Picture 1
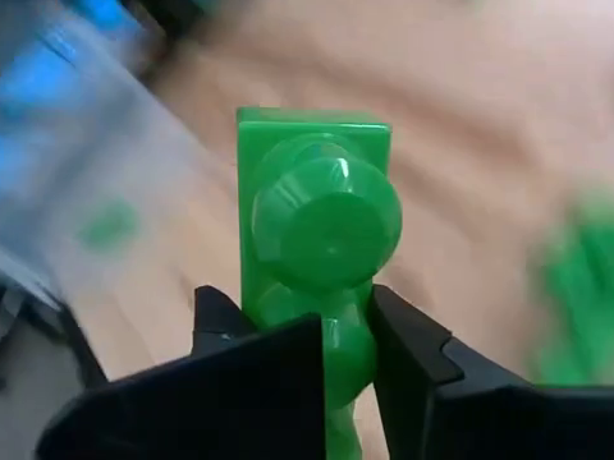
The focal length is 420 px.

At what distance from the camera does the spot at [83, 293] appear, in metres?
approximately 0.480 m
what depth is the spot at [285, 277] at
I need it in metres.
approximately 0.084 m
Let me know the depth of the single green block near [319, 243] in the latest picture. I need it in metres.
approximately 0.080 m
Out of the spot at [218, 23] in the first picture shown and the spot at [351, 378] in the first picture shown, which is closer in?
the spot at [351, 378] in the first picture shown
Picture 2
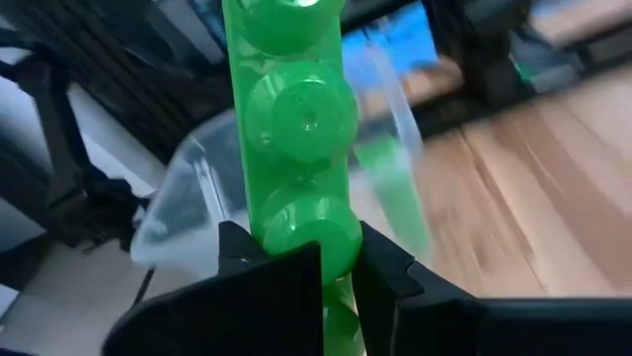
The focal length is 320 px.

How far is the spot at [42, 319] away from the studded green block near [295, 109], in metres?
approximately 2.876 m
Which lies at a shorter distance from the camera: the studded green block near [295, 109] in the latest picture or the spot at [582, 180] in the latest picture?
the studded green block near [295, 109] in the latest picture
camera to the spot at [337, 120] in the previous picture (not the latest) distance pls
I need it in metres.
approximately 0.091 m
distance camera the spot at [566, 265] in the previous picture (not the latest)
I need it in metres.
approximately 0.241 m
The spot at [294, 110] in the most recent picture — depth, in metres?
approximately 0.078 m
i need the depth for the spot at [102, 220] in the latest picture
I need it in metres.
approximately 0.510 m
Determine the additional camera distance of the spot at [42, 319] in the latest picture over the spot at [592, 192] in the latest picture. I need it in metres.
approximately 1.813 m
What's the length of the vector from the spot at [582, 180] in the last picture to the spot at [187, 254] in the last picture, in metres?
approximately 0.349 m
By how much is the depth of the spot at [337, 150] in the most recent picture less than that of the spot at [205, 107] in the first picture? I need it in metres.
0.411 m
